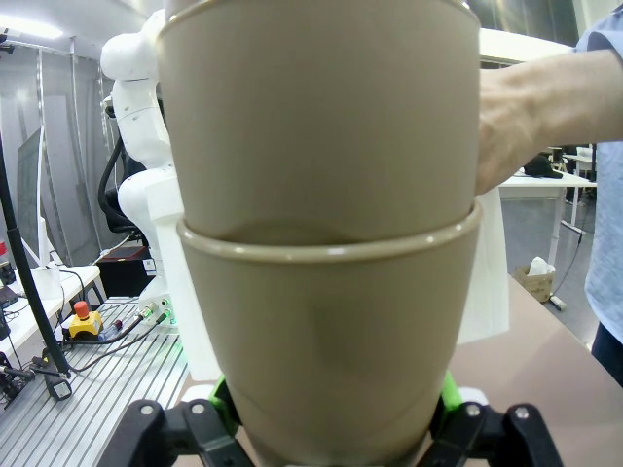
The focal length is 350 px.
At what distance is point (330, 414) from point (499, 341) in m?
0.505

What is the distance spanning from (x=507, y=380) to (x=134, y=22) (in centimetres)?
494.3

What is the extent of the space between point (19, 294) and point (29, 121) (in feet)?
10.265

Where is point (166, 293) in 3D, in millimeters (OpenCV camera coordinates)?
(-369, 116, 838)

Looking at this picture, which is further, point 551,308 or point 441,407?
point 551,308

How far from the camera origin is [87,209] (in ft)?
12.877

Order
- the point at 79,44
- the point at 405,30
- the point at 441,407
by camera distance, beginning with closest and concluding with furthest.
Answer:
the point at 405,30
the point at 441,407
the point at 79,44

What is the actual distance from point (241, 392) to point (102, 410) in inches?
26.93

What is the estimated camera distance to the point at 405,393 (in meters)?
0.077

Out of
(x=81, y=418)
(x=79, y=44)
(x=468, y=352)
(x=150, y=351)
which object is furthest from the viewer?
(x=79, y=44)

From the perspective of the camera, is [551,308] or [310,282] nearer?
[310,282]

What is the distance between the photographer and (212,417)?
0.086m

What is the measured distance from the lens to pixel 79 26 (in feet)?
9.165

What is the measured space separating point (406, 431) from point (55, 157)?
443.9cm

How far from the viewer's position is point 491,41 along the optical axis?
186.06 inches

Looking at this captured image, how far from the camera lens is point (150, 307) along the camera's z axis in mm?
830

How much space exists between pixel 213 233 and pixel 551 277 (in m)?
2.693

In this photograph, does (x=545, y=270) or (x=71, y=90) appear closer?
(x=545, y=270)

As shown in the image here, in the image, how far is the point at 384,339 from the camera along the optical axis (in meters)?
0.067

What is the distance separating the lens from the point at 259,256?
0.061m

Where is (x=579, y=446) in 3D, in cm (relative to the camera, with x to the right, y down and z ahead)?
(30.1, 22.2, 25.6)

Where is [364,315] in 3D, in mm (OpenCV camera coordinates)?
(10, 13, 64)

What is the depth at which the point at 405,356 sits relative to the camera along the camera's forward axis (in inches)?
2.79
